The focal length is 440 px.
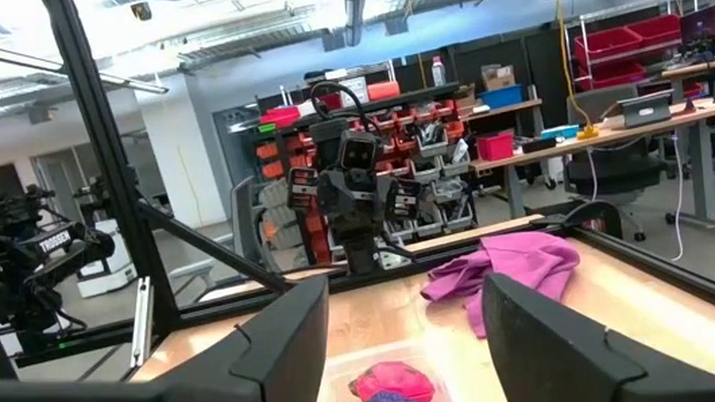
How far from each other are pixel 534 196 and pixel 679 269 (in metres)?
3.91

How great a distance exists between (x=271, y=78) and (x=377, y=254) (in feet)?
15.70

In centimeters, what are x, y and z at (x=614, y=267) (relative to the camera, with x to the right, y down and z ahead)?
(35.4, 9.2, 59.0)

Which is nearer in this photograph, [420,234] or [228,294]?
[228,294]

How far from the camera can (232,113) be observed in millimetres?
5201

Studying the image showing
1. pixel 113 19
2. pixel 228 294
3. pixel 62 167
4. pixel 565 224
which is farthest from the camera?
pixel 62 167

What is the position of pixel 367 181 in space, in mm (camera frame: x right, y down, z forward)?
(14, -27, 612)

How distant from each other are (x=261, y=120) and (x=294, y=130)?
24.8cm

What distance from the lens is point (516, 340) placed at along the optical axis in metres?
0.08

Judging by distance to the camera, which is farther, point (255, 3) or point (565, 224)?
point (255, 3)

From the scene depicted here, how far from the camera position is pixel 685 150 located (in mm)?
2919

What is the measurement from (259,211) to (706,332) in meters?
2.63

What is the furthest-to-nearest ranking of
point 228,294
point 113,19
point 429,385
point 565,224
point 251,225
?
point 113,19, point 251,225, point 228,294, point 565,224, point 429,385

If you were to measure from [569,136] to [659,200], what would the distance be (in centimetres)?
124.9

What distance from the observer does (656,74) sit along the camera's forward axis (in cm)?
446.3

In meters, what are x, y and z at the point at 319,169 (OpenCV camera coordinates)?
(-0.060, -0.049, 0.679)

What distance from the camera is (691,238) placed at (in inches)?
103.91

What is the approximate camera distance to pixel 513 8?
16.013 feet

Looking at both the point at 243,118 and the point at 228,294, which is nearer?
the point at 228,294

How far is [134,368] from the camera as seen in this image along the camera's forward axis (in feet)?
2.11

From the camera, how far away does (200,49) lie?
5.01 m

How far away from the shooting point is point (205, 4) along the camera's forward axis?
431.3 cm

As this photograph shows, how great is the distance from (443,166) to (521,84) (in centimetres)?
262.0
